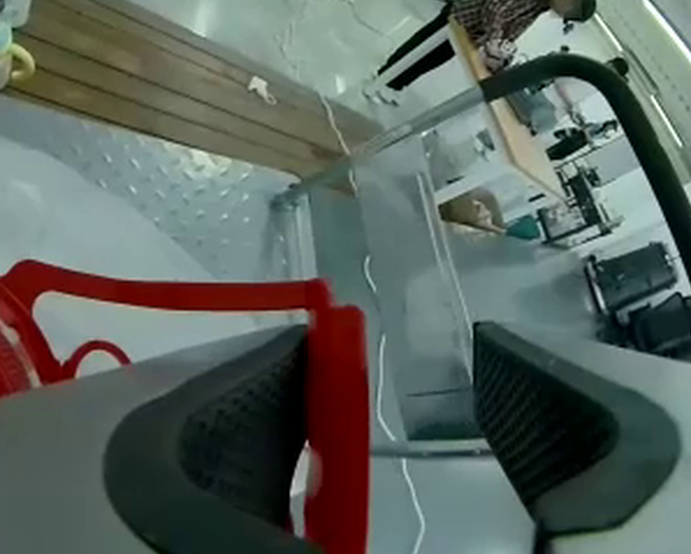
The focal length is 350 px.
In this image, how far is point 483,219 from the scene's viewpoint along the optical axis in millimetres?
2146

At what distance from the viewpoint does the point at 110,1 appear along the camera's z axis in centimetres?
88.4

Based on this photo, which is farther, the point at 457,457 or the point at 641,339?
the point at 641,339

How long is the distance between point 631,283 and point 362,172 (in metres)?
4.339

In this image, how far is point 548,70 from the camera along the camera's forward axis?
1.241 feet

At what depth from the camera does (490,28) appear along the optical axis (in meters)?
1.550

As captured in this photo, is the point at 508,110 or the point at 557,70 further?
the point at 508,110

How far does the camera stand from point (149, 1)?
110.7 cm

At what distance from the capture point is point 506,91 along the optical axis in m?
0.424

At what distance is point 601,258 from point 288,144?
4.060 meters

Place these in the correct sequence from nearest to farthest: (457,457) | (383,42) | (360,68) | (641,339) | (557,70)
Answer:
(557,70)
(457,457)
(360,68)
(383,42)
(641,339)

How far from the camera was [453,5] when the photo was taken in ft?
5.161

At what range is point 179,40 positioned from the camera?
42.22 inches

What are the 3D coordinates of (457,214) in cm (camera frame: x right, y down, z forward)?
(63.3, -33.5, 189.4)

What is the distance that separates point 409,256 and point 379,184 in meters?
0.132

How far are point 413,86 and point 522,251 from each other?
166.9cm

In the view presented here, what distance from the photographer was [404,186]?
53.2cm

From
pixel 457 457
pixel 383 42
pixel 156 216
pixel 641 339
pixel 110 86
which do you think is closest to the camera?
pixel 457 457

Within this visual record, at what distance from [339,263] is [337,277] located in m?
0.055

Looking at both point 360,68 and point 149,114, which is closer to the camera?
point 149,114

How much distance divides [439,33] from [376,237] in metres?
1.741

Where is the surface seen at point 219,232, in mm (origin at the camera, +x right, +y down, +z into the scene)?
(-238, -74, 652)

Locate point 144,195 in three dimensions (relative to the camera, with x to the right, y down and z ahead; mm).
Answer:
(-350, -121, 566)
